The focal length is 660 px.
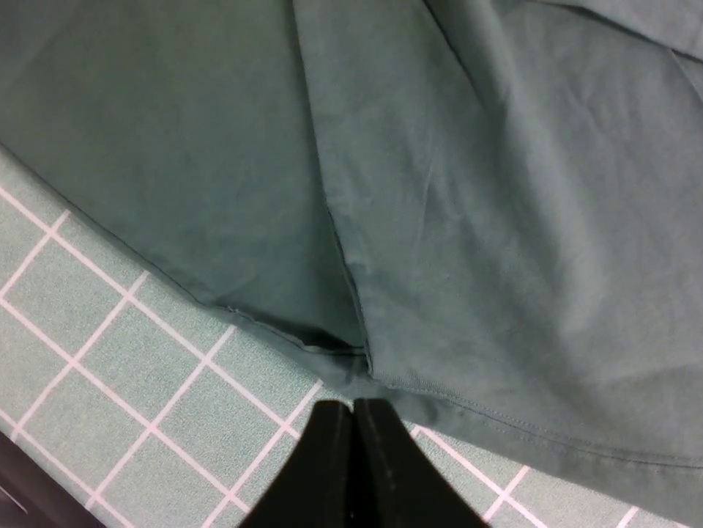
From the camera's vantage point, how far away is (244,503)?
0.30 metres

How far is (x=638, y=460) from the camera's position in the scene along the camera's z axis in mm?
304

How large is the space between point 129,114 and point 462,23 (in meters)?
0.16

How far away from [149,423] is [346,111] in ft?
0.57

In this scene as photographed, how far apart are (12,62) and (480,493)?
11.67 inches

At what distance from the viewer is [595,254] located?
306mm

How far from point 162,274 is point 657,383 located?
9.13 inches

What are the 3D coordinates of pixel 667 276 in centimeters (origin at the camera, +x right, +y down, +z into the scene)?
(14.3, 0.6, 30.7)

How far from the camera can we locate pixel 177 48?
0.31m

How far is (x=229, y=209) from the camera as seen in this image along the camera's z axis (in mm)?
310

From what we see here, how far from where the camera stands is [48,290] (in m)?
0.31

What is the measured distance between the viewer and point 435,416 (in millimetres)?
303

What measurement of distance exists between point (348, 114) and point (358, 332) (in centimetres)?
10.1

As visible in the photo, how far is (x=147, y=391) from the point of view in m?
0.31

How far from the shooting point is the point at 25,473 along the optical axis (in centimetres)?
31.2

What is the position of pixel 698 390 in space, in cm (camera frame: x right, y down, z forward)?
(15.6, 5.7, 30.4)

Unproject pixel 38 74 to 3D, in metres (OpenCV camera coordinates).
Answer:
(-0.147, -0.089, 0.311)

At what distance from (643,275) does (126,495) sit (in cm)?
25.8
